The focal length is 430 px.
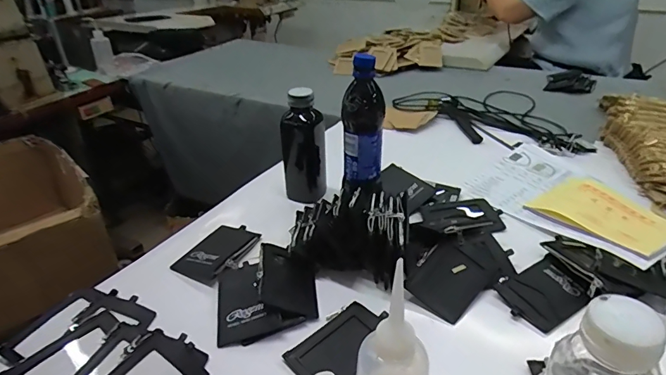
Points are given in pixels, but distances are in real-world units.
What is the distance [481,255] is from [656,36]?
1.667m

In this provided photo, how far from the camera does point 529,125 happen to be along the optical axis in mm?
959

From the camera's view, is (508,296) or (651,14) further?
(651,14)

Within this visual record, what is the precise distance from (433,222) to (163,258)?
38.8 cm

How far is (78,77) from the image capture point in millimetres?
1514

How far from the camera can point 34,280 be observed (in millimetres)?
1071

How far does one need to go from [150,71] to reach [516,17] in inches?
53.64

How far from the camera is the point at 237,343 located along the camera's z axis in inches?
18.16

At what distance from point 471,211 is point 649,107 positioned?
544mm

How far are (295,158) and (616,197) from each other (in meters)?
0.518

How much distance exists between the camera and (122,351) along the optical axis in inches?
16.76

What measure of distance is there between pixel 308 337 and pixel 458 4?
7.602ft

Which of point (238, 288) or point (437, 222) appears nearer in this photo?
point (238, 288)

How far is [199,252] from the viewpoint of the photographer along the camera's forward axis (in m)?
0.587

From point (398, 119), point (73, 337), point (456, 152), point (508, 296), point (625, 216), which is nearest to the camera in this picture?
point (73, 337)

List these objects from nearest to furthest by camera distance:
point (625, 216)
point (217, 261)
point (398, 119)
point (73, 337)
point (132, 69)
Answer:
1. point (73, 337)
2. point (217, 261)
3. point (625, 216)
4. point (398, 119)
5. point (132, 69)

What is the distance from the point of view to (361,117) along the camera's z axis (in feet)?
1.958

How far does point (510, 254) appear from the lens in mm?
557

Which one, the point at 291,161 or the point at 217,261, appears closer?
the point at 217,261

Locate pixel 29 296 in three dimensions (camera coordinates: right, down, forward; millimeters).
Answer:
(-770, 277, 1084)

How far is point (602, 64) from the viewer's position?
1538mm

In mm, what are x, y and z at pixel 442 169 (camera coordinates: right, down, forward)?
(200, -33, 785)

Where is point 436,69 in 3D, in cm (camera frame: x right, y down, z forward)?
(34.7, -39.6, 143.3)
